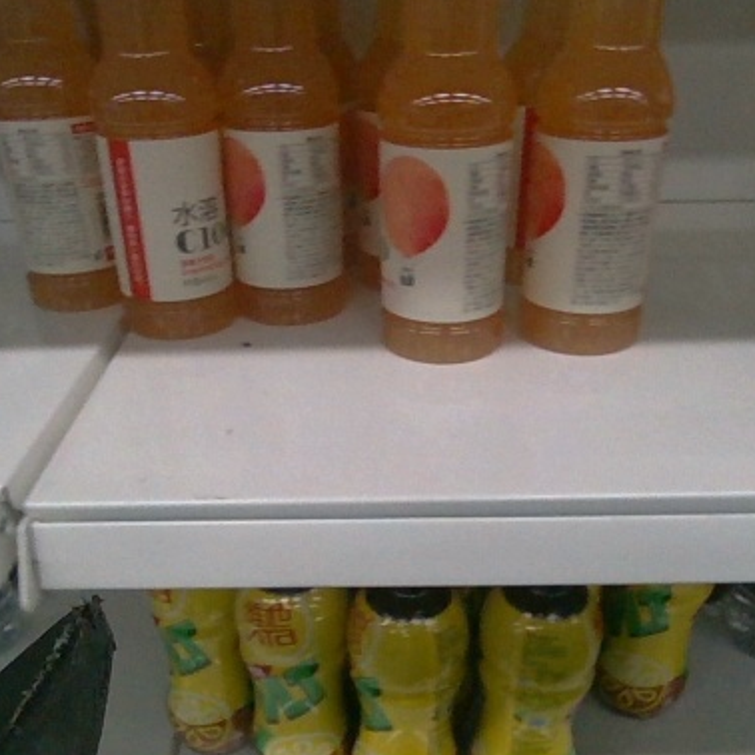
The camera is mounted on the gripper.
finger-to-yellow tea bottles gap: 14.3 in
